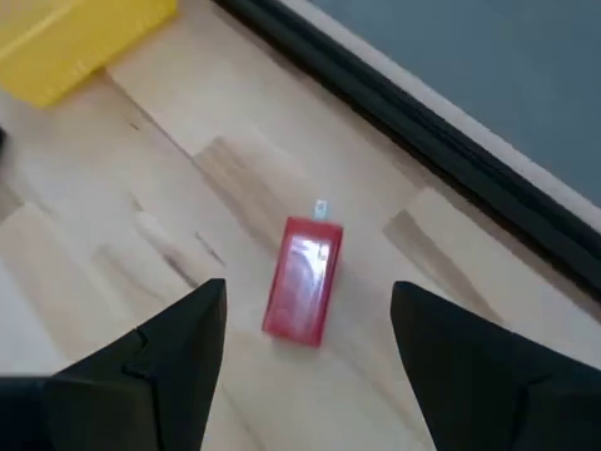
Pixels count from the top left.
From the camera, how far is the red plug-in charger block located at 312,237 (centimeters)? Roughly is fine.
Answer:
19cm
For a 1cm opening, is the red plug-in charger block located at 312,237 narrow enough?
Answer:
no
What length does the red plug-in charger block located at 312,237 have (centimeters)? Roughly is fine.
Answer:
6cm
